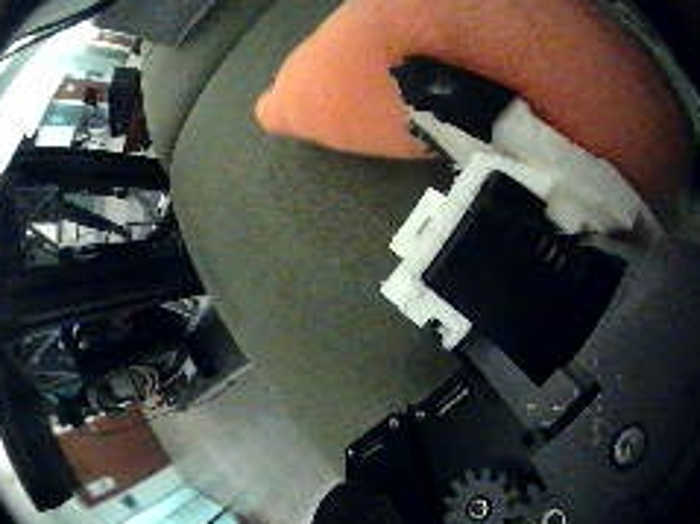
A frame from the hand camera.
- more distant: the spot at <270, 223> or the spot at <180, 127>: the spot at <180, 127>
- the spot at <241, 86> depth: 135 mm
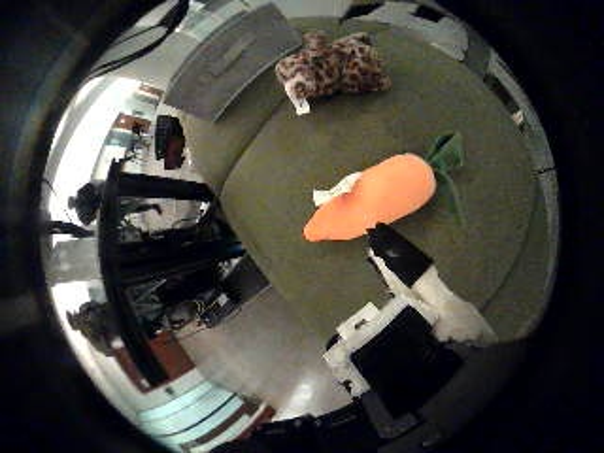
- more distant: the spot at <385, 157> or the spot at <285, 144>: the spot at <285, 144>
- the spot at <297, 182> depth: 225 mm
